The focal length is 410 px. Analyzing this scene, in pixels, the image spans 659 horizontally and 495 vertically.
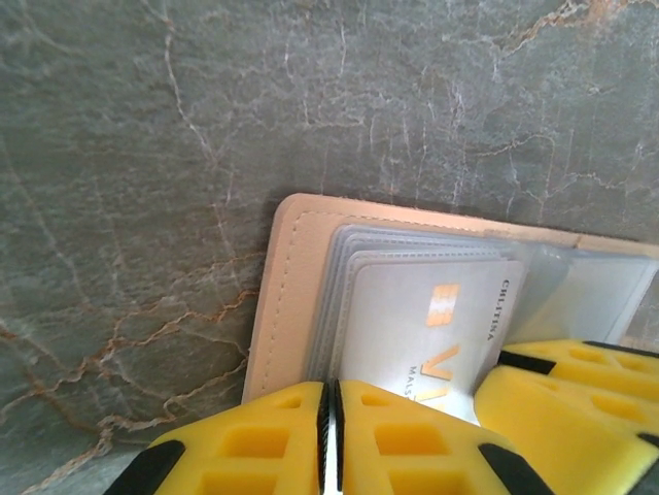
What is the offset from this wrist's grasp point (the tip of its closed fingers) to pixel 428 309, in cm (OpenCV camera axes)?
(2.5, -2.0, 0.7)

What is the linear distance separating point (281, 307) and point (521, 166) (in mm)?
74

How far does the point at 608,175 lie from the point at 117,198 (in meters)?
0.139

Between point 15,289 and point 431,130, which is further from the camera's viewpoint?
point 431,130

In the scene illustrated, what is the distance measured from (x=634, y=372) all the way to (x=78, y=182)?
5.64 inches

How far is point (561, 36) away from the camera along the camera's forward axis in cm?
9.7

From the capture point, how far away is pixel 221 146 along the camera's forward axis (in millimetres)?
71

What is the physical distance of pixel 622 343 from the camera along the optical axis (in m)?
0.177

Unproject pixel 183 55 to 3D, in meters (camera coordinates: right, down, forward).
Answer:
(-0.022, -0.030, 0.063)

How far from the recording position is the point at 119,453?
8.4cm

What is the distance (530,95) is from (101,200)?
0.099 m

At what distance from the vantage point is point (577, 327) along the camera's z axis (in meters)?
0.140

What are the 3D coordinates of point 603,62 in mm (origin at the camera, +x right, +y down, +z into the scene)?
(75, -50, 108)

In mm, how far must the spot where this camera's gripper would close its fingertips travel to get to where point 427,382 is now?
30

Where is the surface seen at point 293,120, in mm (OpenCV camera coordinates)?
(-6, -24, 75)

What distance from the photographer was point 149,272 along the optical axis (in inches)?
2.88

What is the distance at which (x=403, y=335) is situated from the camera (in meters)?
0.099

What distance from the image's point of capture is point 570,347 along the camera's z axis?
0.424ft

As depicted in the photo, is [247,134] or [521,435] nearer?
[247,134]

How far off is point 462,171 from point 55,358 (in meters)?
0.094

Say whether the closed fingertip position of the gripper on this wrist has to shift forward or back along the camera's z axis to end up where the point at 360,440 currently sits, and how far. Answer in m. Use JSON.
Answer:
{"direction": "back", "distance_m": 0.030}

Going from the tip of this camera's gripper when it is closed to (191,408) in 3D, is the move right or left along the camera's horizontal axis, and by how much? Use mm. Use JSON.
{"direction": "left", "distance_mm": 30}

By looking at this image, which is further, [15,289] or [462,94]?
[462,94]

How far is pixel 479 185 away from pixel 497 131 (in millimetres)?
14

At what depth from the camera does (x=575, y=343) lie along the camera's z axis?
133mm
